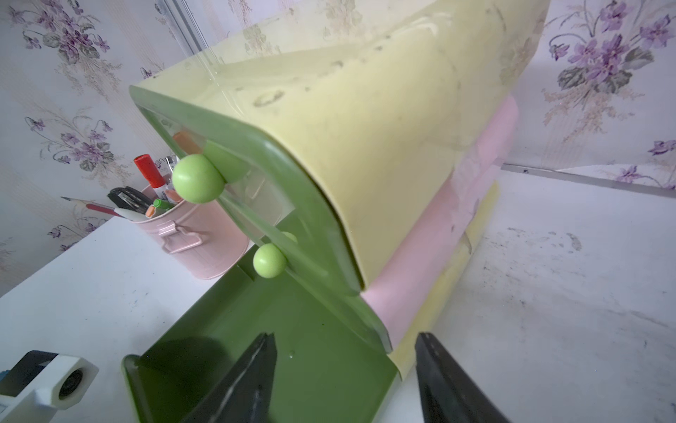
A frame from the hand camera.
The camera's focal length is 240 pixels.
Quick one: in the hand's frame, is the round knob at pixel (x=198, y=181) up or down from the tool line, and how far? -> 1.9 in up
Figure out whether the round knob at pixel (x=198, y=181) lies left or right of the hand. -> Left
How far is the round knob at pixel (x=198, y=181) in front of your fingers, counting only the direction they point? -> Approximately 1.8 in
